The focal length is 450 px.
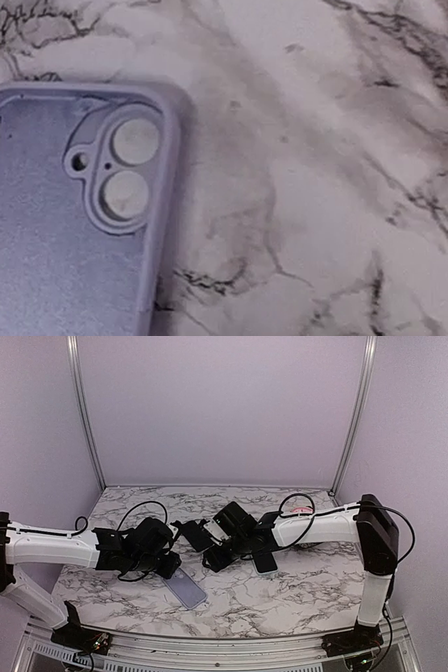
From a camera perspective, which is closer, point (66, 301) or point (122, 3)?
point (66, 301)

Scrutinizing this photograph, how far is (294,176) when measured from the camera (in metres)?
0.137

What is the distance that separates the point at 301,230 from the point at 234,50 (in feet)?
0.204

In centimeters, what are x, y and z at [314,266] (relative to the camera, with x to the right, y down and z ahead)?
(2.7, 2.9, 13.0)

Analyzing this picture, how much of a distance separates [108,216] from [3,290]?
0.048 metres

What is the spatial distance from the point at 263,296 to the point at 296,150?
45 millimetres

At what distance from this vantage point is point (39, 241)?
14.2 centimetres

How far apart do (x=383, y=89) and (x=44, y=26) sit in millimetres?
124

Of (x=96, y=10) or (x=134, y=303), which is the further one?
(x=96, y=10)

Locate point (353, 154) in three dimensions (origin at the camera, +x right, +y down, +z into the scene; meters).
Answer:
(0.040, -0.005, 0.136)

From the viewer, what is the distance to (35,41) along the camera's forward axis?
0.158 meters

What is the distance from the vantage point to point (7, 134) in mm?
151

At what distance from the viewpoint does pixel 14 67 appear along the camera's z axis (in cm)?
15.7

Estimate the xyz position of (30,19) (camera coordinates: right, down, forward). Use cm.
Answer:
(-7.4, -6.0, 16.0)

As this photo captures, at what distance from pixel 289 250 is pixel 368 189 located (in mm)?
30

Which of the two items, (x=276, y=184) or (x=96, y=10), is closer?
(x=276, y=184)

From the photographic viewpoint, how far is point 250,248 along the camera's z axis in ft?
0.439

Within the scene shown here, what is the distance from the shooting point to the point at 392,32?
143 millimetres

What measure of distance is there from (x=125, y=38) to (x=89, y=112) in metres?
0.029

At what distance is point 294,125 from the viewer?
140 millimetres

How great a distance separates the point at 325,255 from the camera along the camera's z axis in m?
0.131
